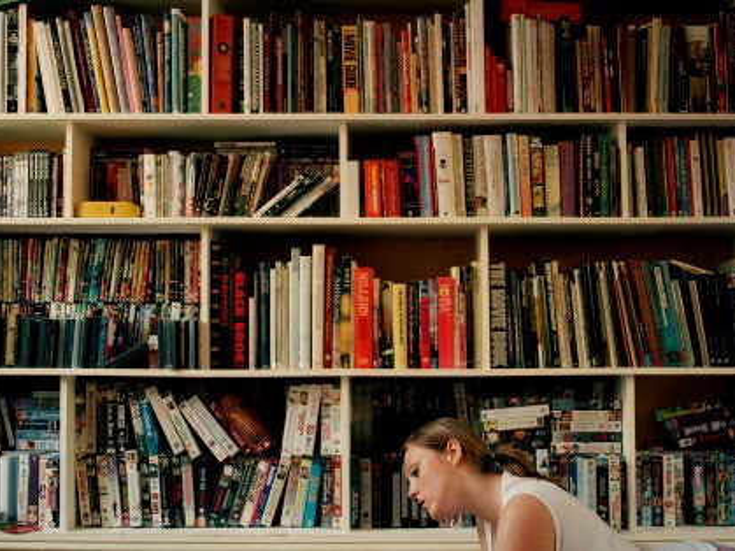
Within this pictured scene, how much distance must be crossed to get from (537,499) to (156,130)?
65.9 inches

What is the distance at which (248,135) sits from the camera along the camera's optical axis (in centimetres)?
304

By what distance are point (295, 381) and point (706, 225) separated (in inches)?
51.7

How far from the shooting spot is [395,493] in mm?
2828

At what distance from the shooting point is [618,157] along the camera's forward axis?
9.29 ft

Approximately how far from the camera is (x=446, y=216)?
2788 mm

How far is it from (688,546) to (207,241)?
1572 millimetres

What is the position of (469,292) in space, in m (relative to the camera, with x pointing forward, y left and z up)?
(2.83, -0.30, -0.05)

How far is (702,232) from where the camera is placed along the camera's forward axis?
301 cm

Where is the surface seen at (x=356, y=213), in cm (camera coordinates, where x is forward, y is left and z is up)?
(281, 3, 18)

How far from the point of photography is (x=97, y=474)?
2.86m

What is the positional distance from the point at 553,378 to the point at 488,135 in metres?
0.78

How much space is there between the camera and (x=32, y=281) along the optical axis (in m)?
2.98

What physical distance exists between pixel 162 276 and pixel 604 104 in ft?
4.66

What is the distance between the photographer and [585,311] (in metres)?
2.82

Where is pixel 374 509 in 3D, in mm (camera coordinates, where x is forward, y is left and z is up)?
(2846, -21, -687)

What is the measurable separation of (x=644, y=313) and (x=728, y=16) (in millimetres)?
915

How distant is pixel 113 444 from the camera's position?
9.47ft
